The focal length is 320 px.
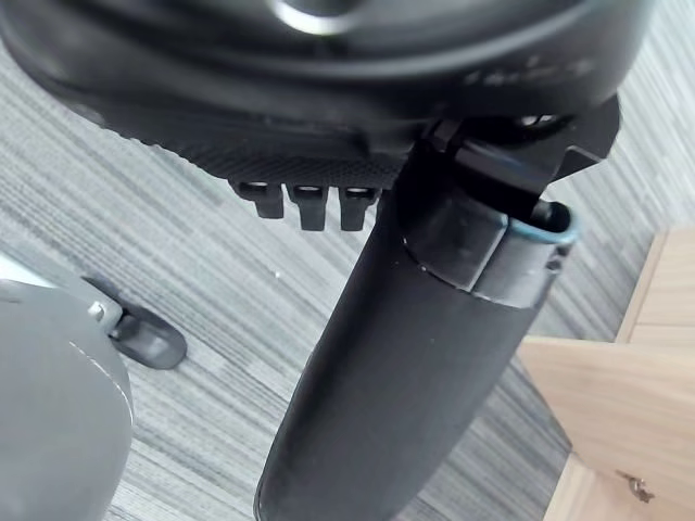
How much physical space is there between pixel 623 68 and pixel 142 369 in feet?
2.013

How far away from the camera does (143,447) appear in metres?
0.498

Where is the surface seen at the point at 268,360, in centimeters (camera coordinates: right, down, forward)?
(-16.4, 14.9, 57.8)

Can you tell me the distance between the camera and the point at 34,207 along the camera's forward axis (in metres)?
0.452

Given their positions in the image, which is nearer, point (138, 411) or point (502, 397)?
point (138, 411)

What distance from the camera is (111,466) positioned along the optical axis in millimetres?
178

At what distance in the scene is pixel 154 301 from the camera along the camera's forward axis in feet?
1.676

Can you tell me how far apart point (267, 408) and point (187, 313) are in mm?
215

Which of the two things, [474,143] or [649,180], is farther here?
[649,180]

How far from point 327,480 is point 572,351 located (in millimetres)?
725

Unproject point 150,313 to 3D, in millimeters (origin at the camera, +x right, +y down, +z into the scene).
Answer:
(-325, 56, 503)

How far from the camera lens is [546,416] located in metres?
0.859

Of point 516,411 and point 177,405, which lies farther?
point 516,411

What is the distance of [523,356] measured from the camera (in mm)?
757

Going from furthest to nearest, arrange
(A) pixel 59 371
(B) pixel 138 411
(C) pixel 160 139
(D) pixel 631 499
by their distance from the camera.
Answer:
1. (D) pixel 631 499
2. (B) pixel 138 411
3. (A) pixel 59 371
4. (C) pixel 160 139

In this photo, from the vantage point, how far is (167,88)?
0.142 feet

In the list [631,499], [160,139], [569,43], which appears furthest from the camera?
[631,499]

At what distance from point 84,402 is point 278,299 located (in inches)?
16.60

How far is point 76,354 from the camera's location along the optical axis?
177 mm

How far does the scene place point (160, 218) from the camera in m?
0.516

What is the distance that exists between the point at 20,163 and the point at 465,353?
0.653m

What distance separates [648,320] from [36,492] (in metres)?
1.382

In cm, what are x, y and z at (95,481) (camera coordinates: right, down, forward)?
(-13.4, 10.3, 16.2)
